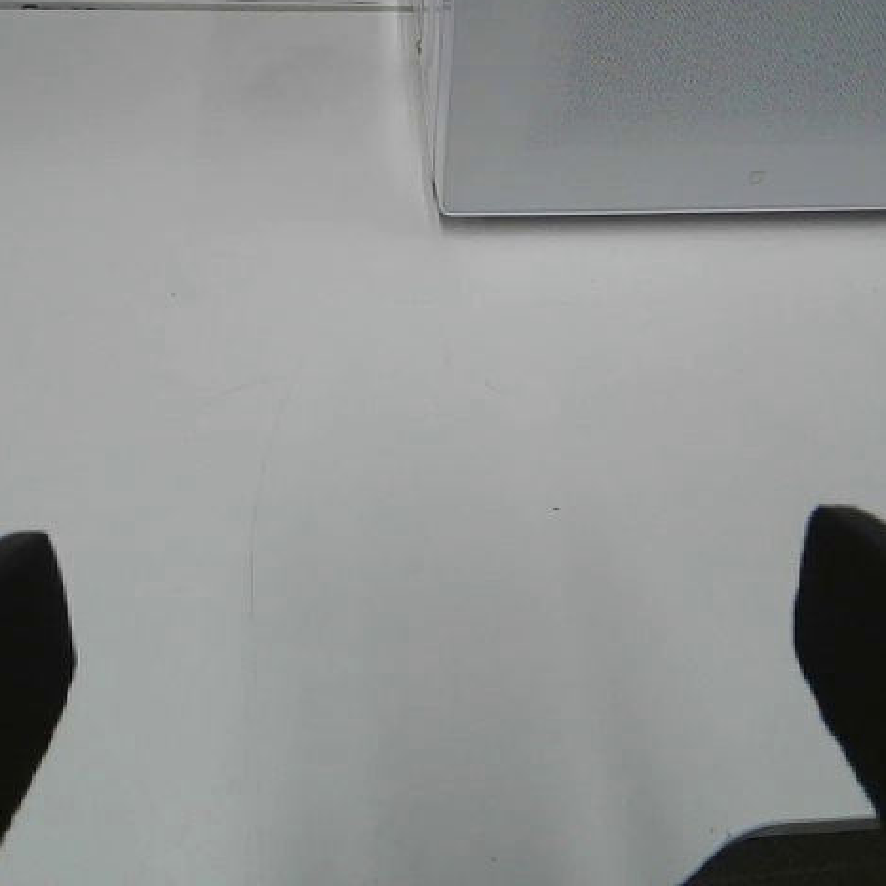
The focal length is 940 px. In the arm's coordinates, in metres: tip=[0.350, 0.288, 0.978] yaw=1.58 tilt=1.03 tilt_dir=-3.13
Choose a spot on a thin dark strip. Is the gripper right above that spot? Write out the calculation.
Thin dark strip: pixel (782, 860)
Spot straight below the gripper: below the picture
Offset right in the picture ≈ 0.123 m
Offset up in the picture ≈ 0.022 m
Picture right, in the arm's axes = (cos(yaw), sin(yaw)) = (cos(1.58), sin(1.58)) = (-0.009, 1.000)
Picture up, in the arm's axes = (-sin(yaw), cos(yaw)) = (-1.000, -0.009)
Move = offset right · picture right + offset up · picture up = 0.123 · (-0.009, 1.000) + 0.022 · (-1.000, -0.009) = (-0.023, 0.123) m
New position = tip + move = (0.350, 0.288) + (-0.023, 0.123) = (0.327, 0.411) m
Length of the move = √((-0.023)² + 0.123²) = 0.125 m
Lined up (within 0.02 m)? 0.125 ≥ 0.02, so no
